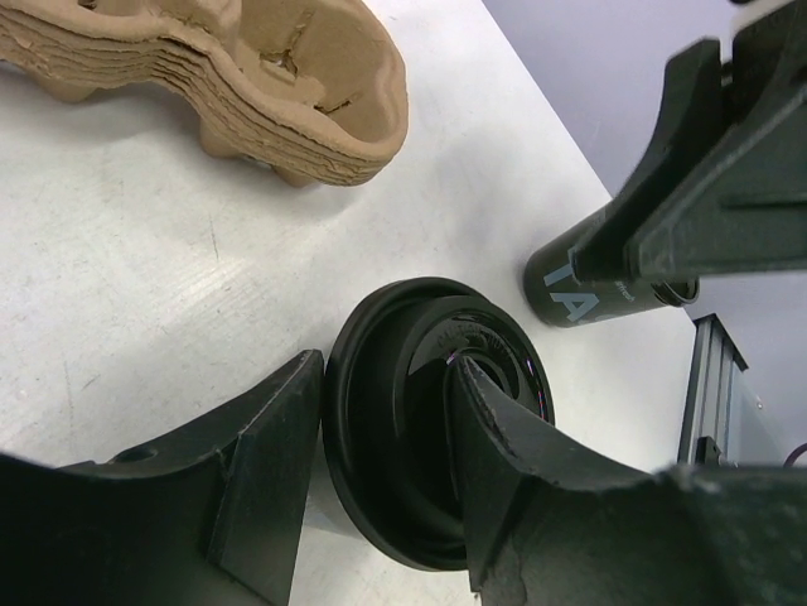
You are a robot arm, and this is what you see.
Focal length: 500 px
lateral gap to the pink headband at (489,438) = not in view
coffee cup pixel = (392,447)
